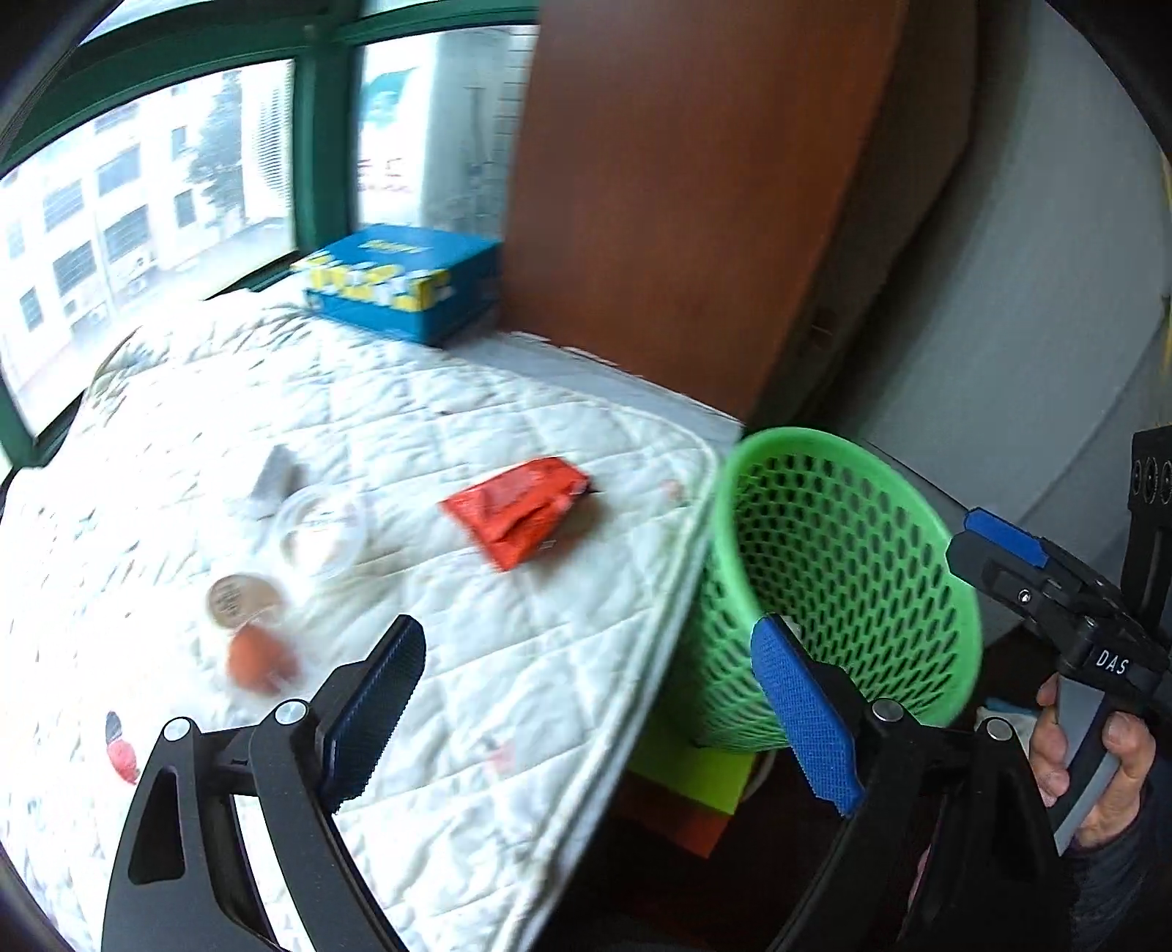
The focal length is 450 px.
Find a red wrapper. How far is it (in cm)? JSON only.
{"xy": [517, 517], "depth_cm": 28.7}
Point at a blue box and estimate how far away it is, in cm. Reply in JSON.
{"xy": [403, 283], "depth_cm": 38.0}
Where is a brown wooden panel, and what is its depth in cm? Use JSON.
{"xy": [682, 206], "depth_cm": 31.9}
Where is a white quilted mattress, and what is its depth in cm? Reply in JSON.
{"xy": [455, 733], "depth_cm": 21.8}
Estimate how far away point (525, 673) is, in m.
0.248
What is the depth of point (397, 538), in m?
0.293
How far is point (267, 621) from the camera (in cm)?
21.9
